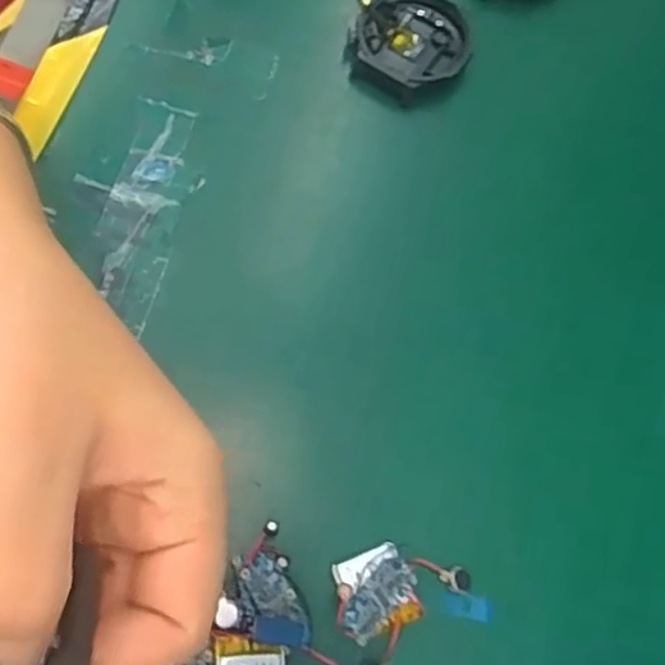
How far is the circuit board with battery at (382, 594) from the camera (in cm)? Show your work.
Opposite edges: (336, 609), (416, 579)
Physical size ~ 2.7 cm
Size in pixels = sqrt((416 - 336)**2 + (609 - 579)**2) = 85 px
Focal length ~ 750 px
Depth = focal length * physical size / size in pixels = 750 * 2.7 / 85 = 23.8 cm
